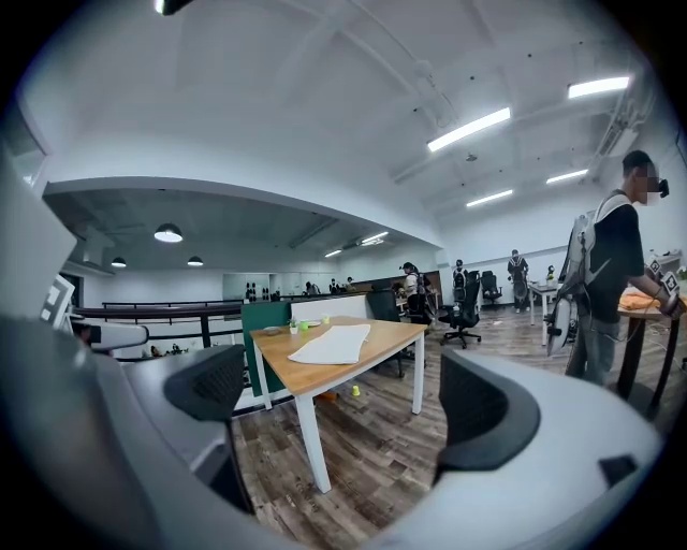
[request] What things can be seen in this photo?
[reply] There are wooden-topped tables, a white cloth, office chairs, several people, railings, ceiling lights and parts of the gripper.
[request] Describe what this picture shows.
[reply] A wide fisheye view of a large room with a wood-look floor, where a flat white piece of fabric lies on a table ahead and people wearing equipment stand or work at other tables.
[request] Say whether the towel near (332, 344) is located less than 0.52 m from the camera that shot this. True or false?
[reply] false
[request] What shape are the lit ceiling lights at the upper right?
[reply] Long, thin rectangles
[request] Given the spot at (400, 203) and the spot at (395, 130), return the one farther from the camera.
[reply] spot at (400, 203)
[request] What is the distance between the camera and the spot at (272, 190) in m?
[reply] 1.60
